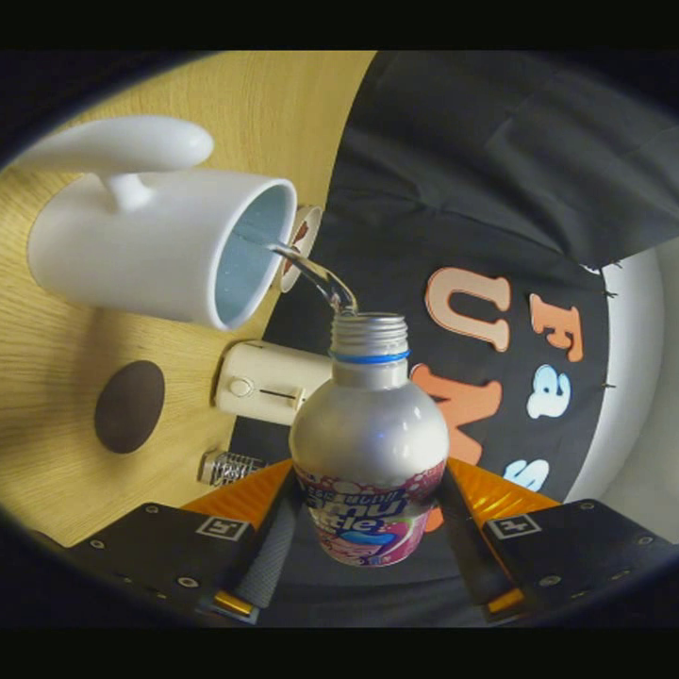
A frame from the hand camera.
Is the white cup at pixel [170, 276] farther from the camera than the dark round coaster, or is it the other way around?
a: the dark round coaster
b: the white cup
a
How much jaw opening does the bottle require?
a: 61 millimeters
b: 132 millimeters
a
